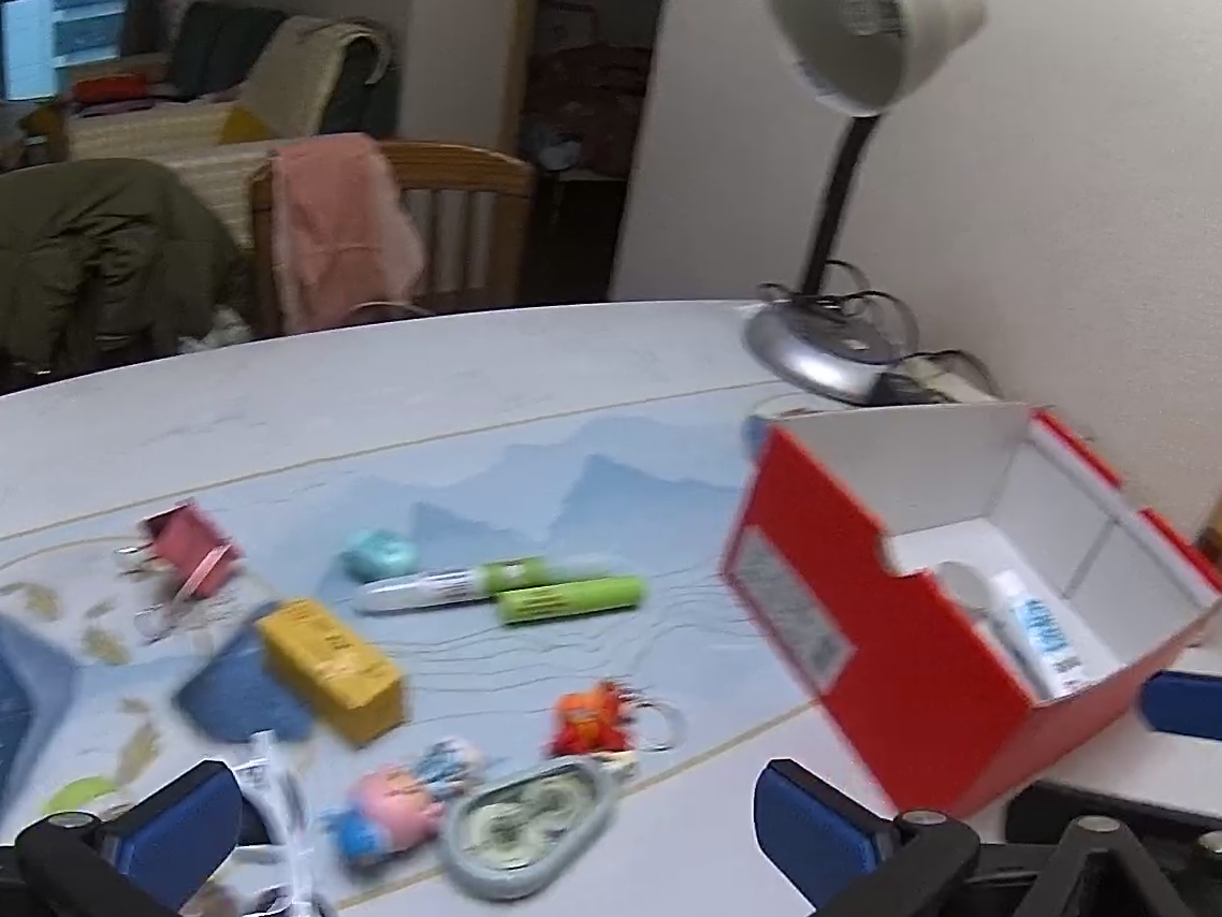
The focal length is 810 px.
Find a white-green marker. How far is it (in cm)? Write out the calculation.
Position in the image: (474, 584)
Opposite edges: (353, 602), (609, 563)
Apparent size = √((609 − 353)² + (602 − 563)²) = 259 px
True size ≈ 14.3 cm
Distance = focal length × true size / apparent size = 810 × 14.3 / 259 = 44.7 cm
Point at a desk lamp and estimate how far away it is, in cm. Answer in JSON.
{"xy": [873, 23], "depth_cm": 43.1}
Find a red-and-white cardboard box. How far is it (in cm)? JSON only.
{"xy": [856, 623], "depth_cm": 37.2}
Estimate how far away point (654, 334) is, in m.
0.724
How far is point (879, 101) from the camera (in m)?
0.450
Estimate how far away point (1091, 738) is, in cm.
40.5
